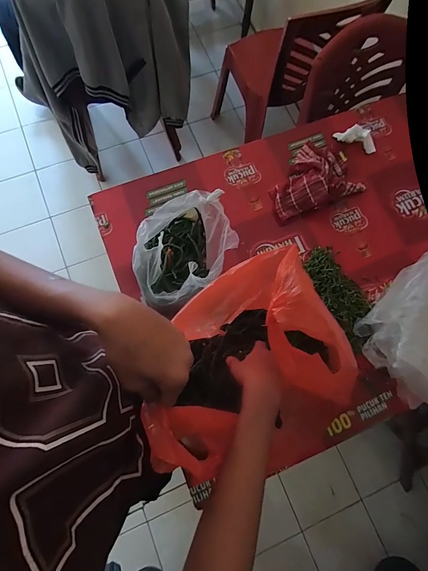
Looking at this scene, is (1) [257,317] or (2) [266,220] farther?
(2) [266,220]

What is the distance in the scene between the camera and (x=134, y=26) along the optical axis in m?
1.000

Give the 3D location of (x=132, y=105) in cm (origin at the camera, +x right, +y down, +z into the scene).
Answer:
(-34.3, -75.3, 125.8)

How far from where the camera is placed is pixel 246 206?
2.717ft

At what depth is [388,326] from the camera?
68.1cm

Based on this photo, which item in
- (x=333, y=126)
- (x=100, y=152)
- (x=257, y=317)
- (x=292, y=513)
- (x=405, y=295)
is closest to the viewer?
(x=257, y=317)

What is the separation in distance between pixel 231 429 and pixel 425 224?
80.1 cm

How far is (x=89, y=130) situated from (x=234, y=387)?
1222 millimetres

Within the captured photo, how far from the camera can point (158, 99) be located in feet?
4.129

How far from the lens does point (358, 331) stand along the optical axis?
0.747 m

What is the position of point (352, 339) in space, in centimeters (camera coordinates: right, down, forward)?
(34.1, 13.4, 74.2)

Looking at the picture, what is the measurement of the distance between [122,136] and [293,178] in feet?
4.157

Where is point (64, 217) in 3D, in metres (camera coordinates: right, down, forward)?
(-0.813, -0.368, 1.628)

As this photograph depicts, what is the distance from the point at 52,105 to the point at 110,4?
416 mm

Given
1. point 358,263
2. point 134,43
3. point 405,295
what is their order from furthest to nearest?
point 134,43 > point 358,263 > point 405,295

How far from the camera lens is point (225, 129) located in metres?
1.877

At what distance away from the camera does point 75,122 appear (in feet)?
3.872

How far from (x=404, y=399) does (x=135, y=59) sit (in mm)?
1383

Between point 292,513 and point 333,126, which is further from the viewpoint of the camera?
point 292,513

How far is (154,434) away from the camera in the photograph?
329 millimetres

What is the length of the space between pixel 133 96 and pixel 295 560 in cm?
210.6

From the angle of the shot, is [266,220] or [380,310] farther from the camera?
[266,220]

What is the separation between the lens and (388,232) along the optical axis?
0.840 m
